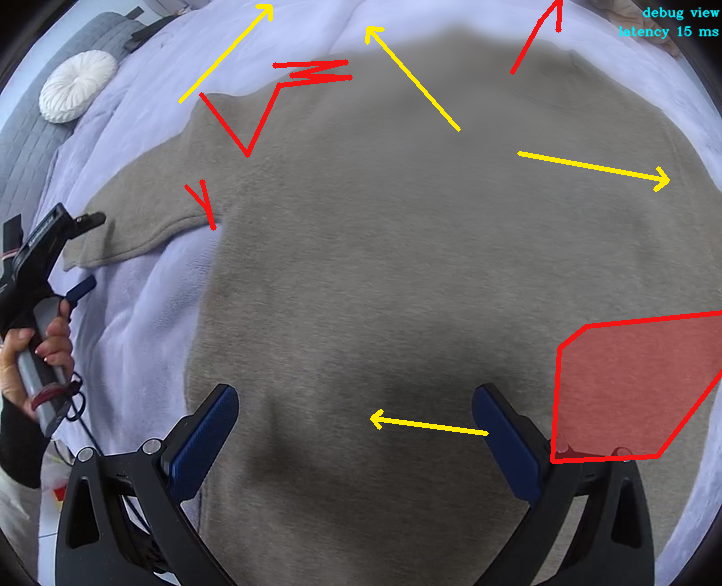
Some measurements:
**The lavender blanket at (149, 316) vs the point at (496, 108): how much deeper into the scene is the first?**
4.5cm

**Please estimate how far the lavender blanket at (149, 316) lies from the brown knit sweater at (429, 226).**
21.2cm

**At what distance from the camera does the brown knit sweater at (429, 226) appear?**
13.8cm

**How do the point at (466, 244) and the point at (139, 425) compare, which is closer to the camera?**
The point at (466, 244)

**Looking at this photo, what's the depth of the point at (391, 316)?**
13.7cm

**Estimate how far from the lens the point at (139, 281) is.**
19.6cm

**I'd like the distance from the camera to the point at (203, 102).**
17.7cm

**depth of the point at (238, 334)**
15.5cm

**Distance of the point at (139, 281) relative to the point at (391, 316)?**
22.3cm

